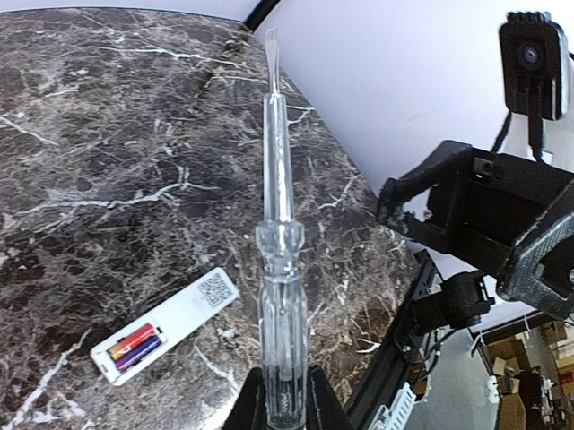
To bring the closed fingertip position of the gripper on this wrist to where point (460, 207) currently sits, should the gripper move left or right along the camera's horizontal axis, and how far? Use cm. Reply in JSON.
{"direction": "right", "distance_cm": 10.4}

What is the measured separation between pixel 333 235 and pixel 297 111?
26.8 centimetres

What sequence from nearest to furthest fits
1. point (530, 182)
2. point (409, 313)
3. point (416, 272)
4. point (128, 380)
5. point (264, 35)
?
point (530, 182) < point (128, 380) < point (409, 313) < point (416, 272) < point (264, 35)

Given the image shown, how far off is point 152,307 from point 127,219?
0.290 ft

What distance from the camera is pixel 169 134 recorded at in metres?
0.36

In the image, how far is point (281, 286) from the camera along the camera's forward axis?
0.08m

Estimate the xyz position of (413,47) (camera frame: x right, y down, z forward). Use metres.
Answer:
(0.279, -0.353, 0.535)

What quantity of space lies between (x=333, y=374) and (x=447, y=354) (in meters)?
0.35

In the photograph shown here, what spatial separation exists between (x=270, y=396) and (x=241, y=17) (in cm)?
83.5

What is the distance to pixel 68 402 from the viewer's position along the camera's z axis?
0.17 metres

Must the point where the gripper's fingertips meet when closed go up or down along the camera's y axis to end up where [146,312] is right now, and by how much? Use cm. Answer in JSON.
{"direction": "down", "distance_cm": 3.1}

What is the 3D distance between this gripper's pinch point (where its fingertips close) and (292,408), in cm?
2.4

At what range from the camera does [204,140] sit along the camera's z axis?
39.0 cm

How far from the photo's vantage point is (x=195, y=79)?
437 mm

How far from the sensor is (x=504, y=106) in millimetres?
466

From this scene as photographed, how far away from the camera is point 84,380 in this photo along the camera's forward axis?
185 millimetres

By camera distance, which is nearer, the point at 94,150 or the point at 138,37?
the point at 94,150

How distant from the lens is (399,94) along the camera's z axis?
591 millimetres

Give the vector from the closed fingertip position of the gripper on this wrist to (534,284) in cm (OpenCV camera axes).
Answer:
(10.3, -2.6, 0.3)

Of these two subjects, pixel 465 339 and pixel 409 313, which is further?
pixel 465 339

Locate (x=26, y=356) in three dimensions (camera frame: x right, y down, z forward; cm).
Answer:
(-19.5, 10.8, 16.3)

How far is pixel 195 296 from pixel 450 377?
0.55 m

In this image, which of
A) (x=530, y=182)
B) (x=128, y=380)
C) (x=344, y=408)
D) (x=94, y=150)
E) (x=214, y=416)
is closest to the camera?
(x=530, y=182)

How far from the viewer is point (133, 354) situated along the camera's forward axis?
206 millimetres

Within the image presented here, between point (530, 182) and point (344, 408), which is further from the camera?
point (344, 408)

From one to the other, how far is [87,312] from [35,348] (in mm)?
57

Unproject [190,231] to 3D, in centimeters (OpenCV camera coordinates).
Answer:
(-9.4, 1.6, 31.6)
